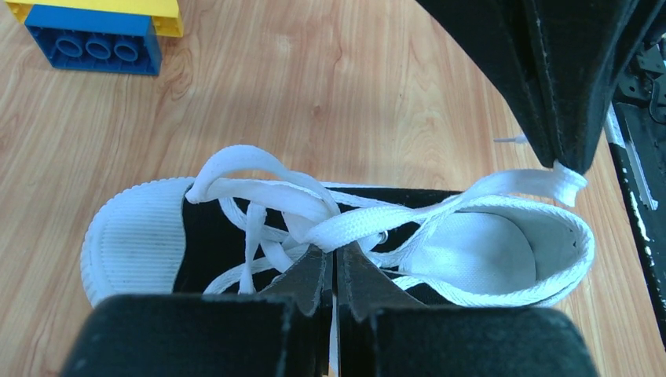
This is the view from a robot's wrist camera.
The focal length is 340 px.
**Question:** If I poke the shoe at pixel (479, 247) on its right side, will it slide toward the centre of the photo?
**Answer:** Yes.

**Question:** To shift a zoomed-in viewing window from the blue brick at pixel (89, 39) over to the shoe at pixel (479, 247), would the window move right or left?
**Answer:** Right.

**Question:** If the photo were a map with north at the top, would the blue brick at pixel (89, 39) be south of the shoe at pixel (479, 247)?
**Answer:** No.

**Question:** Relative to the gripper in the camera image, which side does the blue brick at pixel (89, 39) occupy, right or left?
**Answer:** Left.

